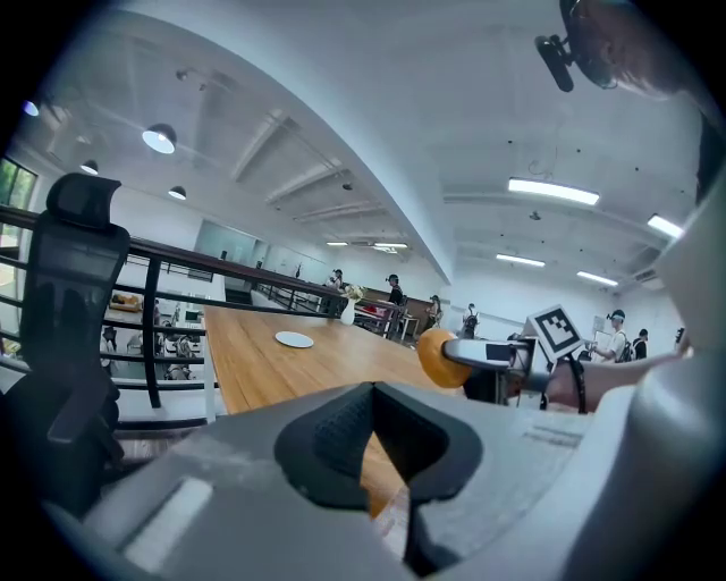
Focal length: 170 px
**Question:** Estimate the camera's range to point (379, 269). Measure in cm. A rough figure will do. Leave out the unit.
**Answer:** 602

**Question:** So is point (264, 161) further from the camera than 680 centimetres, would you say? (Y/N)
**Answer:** N

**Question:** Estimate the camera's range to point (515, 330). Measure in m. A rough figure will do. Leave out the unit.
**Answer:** 4.08

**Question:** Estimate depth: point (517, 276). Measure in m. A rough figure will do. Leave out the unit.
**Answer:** 4.24

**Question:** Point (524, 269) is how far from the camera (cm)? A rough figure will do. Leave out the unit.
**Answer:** 415

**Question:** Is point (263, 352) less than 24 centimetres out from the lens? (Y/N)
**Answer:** N

